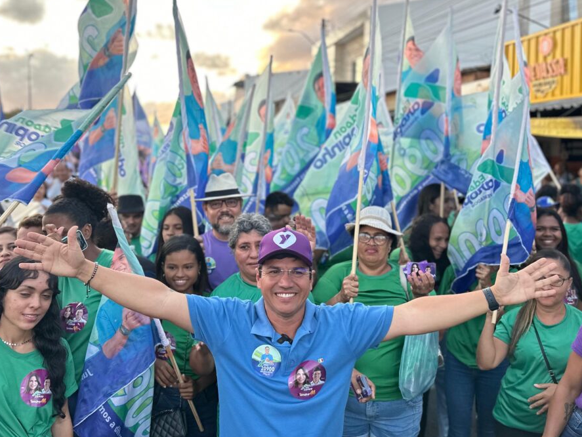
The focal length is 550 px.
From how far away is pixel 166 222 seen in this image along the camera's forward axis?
16.4 ft

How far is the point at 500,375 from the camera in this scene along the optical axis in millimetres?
3644

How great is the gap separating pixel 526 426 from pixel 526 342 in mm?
440

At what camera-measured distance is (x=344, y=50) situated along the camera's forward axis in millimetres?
37211

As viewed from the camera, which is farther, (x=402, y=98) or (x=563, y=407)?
(x=402, y=98)

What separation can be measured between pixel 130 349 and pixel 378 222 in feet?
5.48

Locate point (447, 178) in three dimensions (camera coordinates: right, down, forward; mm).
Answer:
(1621, -420, 5778)

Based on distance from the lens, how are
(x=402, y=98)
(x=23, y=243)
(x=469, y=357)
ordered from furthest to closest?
1. (x=402, y=98)
2. (x=469, y=357)
3. (x=23, y=243)

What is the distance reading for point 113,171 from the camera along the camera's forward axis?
494cm

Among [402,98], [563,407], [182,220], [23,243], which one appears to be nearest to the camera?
[23,243]

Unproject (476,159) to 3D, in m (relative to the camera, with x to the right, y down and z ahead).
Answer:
(1.92, -0.62, 5.78)

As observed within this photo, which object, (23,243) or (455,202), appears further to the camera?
(455,202)

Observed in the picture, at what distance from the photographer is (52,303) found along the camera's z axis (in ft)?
8.68

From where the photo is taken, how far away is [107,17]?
430 cm

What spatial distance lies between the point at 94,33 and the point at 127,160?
2927 mm

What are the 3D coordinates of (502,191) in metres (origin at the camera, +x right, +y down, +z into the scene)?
(1.50, -0.19, 3.99)

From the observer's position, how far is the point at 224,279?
163 inches

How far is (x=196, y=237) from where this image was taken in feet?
13.6

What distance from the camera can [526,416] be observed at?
10.0 ft

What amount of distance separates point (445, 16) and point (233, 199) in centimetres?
2778

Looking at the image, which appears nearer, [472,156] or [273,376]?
[273,376]

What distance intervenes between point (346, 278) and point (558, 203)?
482 centimetres

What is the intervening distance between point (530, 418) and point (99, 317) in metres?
2.36
